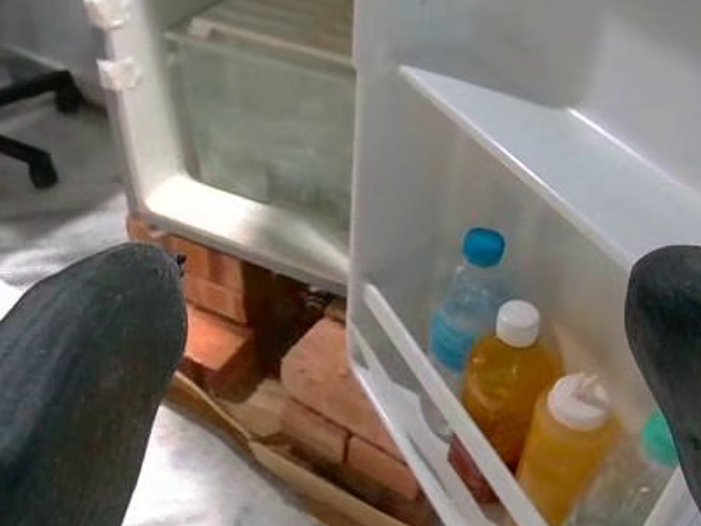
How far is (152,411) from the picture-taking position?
0.093 meters

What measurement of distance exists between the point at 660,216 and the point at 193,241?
0.707 m

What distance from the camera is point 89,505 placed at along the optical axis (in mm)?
74

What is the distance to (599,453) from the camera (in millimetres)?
459

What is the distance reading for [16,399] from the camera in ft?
0.207

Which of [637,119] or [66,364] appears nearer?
[66,364]

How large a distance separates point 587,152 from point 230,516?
67.2 cm

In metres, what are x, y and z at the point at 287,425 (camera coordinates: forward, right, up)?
(0.880, -0.078, -0.201)

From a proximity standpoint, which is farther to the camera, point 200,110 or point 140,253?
point 200,110

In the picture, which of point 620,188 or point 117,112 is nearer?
point 620,188

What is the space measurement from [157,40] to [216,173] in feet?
0.639

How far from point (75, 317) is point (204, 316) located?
0.979 metres

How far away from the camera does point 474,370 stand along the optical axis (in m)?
0.538

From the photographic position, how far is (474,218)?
1.819 ft

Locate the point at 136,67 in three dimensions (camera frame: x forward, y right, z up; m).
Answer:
(0.855, -0.261, 0.237)

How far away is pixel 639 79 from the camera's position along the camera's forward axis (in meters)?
0.395

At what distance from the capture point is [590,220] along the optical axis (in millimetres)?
367
